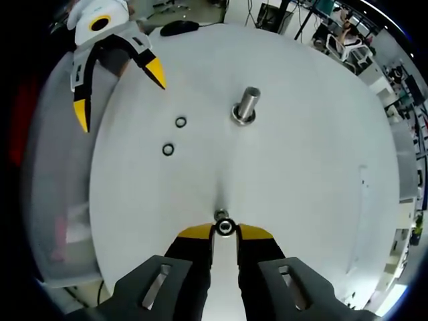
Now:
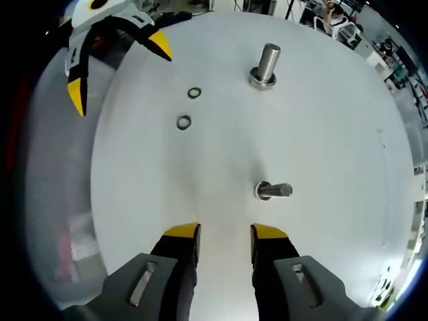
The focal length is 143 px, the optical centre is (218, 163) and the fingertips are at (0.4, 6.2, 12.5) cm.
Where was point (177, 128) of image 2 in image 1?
[163, 153]
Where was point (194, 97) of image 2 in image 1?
[180, 126]
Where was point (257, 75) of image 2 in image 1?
[237, 113]
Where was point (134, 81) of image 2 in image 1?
[132, 98]
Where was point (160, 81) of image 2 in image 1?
[153, 105]
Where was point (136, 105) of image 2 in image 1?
[131, 124]
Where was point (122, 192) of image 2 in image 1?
[116, 199]
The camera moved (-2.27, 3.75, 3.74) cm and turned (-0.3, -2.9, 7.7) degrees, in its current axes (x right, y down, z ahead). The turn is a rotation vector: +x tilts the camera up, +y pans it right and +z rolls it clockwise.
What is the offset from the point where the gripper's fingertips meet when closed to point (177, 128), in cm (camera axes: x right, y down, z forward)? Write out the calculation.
Same point in image 1: (163, 153)
Lens distortion: too large to triangulate
Estimated depth ≈ 15.8 cm
Right of the camera ≈ -4.7 cm
Down from the camera ≈ -4.1 cm
From the fingertips = (right, down, depth) - fingertips = (-4.7, -4.1, 15.8) - (0.4, 6.2, 12.5) = (-5.1, -10.3, 3.3) cm
If I closed now, would that point be between the fingertips? no
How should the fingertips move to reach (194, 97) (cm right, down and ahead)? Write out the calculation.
Same point in image 1: (180, 126)
Lens distortion: too large to triangulate
Estimated depth ≈ 16.7 cm
Right of the camera ≈ -3.1 cm
Down from the camera ≈ -8.5 cm
From the fingertips = (right, down, depth) - fingertips = (-3.1, -8.5, 16.7) - (0.4, 6.2, 12.5) = (-3.5, -14.7, 4.2) cm
If I closed now, would that point be between the fingertips? no
